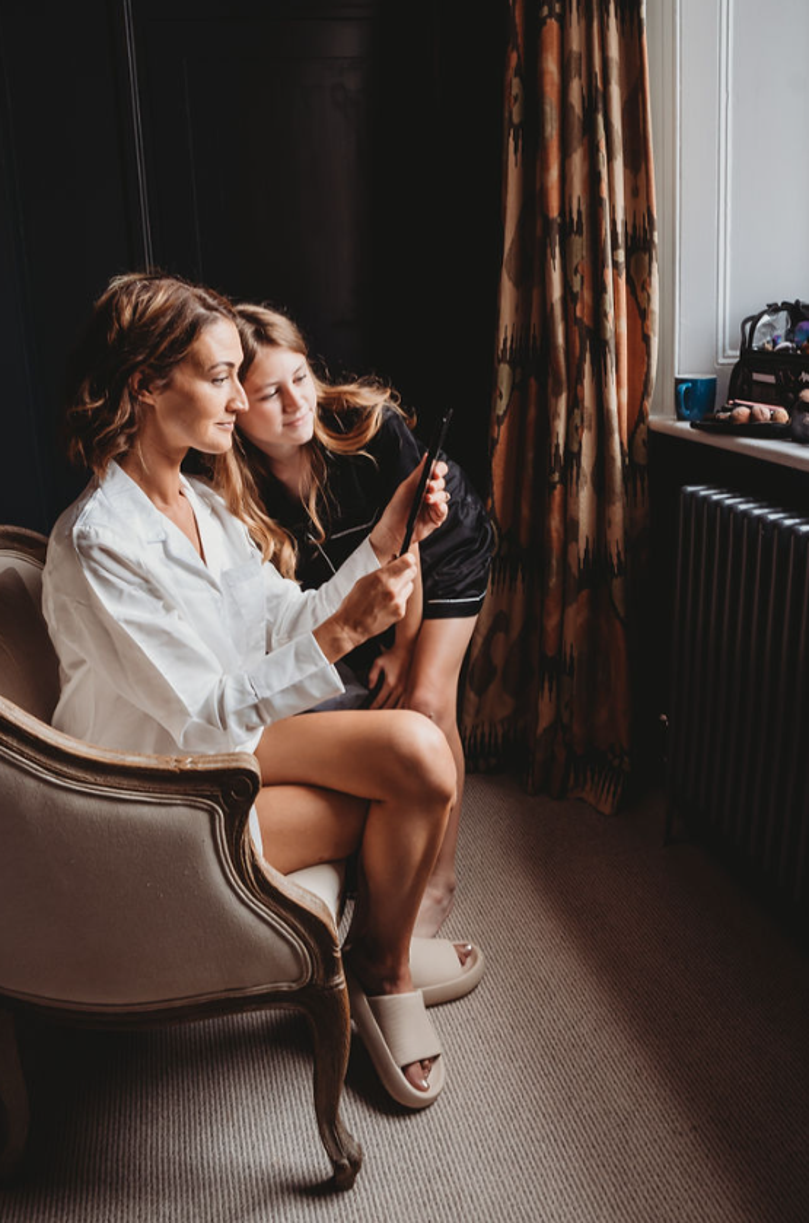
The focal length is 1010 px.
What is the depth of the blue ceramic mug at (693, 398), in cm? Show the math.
Edge pixels: (695, 376), (695, 421)
Actual size ≈ 9.9 cm
Size in pixels = 421 − 376 = 45 px
Distance = focal length × actual size / size in pixels = 1010 × 9.9 / 45 = 222.2 cm
